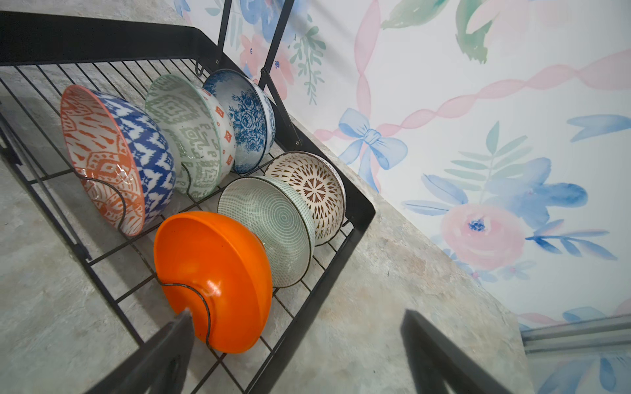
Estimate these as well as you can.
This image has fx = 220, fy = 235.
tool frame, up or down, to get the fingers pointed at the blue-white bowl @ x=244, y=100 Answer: up
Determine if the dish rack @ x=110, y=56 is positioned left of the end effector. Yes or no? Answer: yes
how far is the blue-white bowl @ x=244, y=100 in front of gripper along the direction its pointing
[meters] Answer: 0.274 meters
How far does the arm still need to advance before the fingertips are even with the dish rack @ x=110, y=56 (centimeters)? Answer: 29.1 centimeters
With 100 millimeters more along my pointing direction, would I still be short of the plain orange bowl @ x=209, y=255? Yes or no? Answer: no
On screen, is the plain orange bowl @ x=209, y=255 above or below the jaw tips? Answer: above
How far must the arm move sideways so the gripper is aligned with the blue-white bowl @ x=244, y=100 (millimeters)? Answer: left 73 millimeters
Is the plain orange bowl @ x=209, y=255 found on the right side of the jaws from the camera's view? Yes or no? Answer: no
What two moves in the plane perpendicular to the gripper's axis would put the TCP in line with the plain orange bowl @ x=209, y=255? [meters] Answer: left 0.070 meters; down 0.032 meters
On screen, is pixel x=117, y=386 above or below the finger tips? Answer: below
